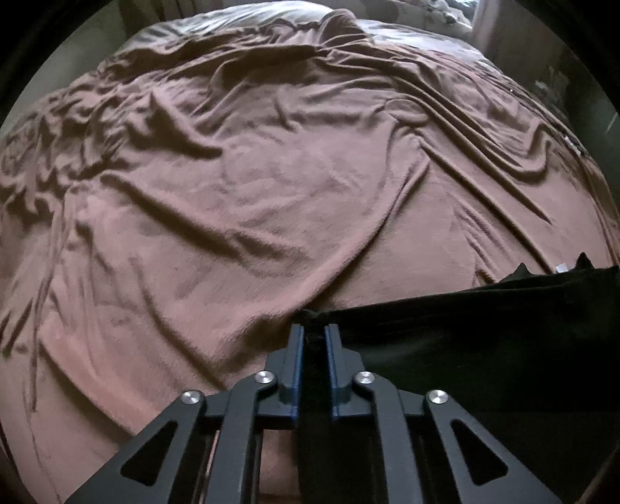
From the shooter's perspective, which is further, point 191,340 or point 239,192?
point 239,192

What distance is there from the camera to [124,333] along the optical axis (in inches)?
4.57

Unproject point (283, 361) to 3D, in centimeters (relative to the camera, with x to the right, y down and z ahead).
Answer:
(-1.1, 3.7, 8.8)

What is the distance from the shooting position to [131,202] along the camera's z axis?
0.543 feet

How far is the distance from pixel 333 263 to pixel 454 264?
0.085 m

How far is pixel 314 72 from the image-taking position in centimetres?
23.7

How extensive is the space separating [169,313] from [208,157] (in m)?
0.145

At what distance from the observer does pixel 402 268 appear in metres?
0.140

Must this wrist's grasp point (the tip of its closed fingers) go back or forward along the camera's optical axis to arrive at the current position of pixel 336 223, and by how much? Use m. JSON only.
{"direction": "forward", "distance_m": 0.022}

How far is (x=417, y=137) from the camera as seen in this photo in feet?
0.664

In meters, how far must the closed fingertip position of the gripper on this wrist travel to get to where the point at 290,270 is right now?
0.035

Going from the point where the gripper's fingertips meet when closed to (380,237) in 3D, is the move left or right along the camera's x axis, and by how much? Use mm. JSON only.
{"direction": "right", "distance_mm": 46}

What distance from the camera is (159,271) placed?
135 mm

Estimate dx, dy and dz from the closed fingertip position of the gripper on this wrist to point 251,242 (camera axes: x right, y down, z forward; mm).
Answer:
(-36, -50, 12)

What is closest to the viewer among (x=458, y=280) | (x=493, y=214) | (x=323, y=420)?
(x=323, y=420)

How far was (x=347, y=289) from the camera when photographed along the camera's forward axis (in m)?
0.132

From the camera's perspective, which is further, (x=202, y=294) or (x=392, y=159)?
(x=392, y=159)

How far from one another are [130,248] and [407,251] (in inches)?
7.94

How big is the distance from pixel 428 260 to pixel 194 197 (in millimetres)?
175

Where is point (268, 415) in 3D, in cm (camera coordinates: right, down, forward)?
(-1.3, 4.5, 6.2)

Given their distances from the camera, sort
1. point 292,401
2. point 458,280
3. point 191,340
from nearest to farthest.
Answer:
point 292,401 < point 191,340 < point 458,280

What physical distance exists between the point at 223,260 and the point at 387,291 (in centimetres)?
10.0

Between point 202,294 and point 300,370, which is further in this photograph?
point 202,294

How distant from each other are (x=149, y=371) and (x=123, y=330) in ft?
0.118

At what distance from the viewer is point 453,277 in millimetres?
137

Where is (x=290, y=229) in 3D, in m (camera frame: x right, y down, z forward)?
(-0.013, -0.024, 0.150)

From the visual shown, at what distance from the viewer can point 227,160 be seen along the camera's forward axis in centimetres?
18.3
